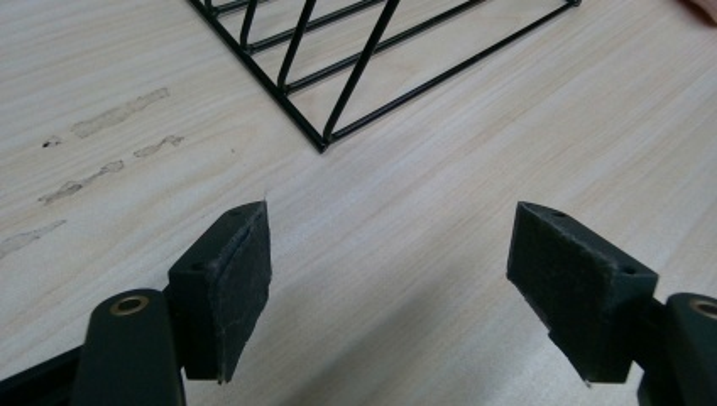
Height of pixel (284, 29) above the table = 0.0 inches.
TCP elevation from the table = 0.9 inches.
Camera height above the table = 5.0 inches.
